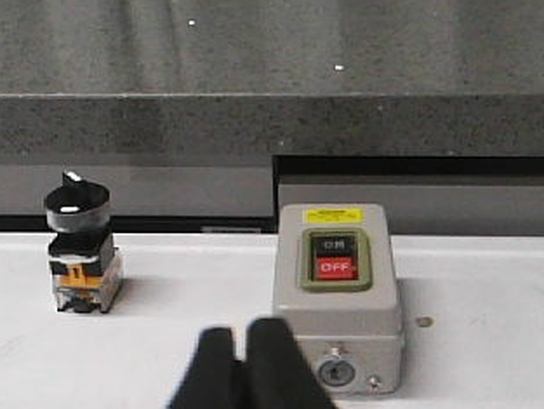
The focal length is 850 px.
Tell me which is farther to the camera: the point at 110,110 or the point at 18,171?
the point at 18,171

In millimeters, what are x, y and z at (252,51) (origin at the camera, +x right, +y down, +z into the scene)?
(-13, -103, 571)

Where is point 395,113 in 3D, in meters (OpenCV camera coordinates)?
(0.070, -0.052, 0.488)

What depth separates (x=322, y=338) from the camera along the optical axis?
1.263 ft

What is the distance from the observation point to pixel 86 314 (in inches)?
18.35

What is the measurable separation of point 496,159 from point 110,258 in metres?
0.23

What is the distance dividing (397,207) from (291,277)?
0.15 meters

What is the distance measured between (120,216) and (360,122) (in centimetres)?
17.0

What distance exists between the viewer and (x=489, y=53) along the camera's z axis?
548mm

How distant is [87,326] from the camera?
45.6cm

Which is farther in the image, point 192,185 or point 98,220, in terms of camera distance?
point 192,185

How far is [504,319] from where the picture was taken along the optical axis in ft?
1.49

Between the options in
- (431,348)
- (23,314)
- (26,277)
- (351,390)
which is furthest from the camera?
(26,277)

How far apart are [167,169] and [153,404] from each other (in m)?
0.17

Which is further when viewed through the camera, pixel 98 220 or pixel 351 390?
pixel 98 220

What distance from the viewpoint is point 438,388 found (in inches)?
15.99

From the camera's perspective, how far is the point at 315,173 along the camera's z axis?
529 millimetres

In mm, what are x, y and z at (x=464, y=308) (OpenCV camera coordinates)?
(102, 55, 462)

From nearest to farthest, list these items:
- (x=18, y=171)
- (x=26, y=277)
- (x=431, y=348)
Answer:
(x=431, y=348) → (x=26, y=277) → (x=18, y=171)

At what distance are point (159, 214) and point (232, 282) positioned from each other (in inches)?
3.35

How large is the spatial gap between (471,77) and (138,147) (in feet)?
0.66

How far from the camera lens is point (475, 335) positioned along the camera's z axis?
17.40 inches

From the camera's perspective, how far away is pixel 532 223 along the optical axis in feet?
1.74
